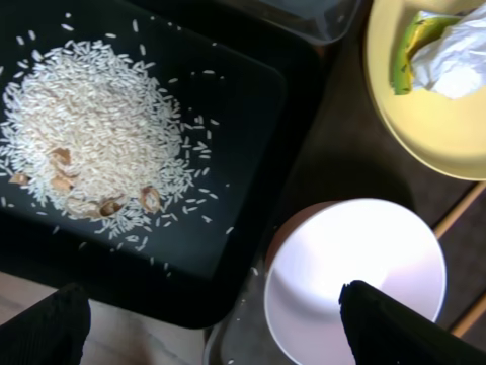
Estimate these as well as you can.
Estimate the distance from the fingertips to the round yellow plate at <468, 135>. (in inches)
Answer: approximately 9.9 inches
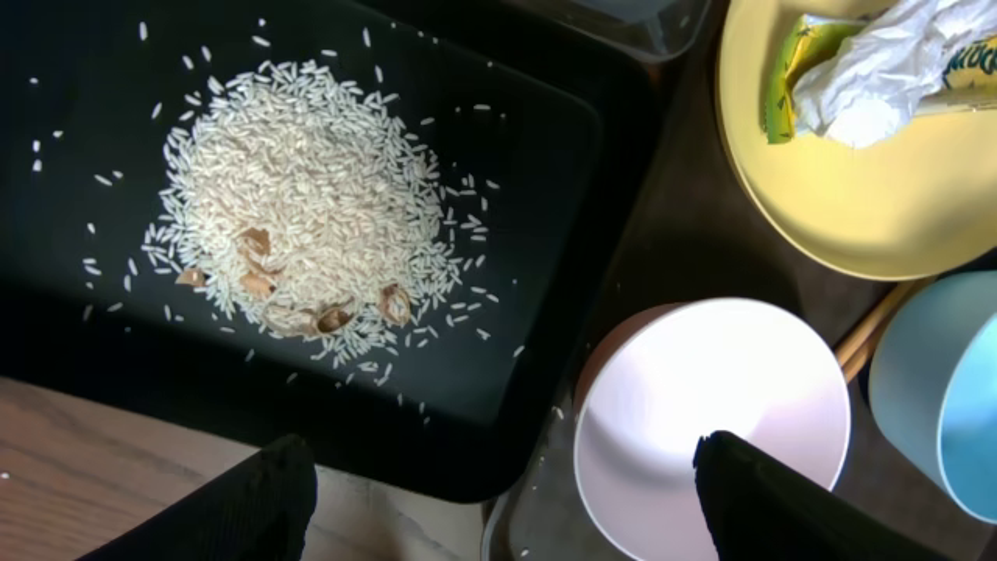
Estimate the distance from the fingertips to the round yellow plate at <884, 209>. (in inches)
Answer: approximately 9.9 inches
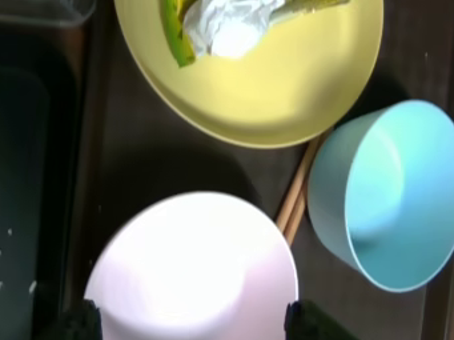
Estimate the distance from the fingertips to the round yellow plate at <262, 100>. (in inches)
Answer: approximately 8.1 inches
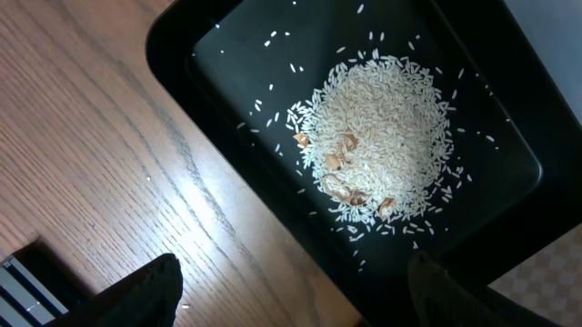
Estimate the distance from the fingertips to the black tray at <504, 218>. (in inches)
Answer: approximately 8.6 inches
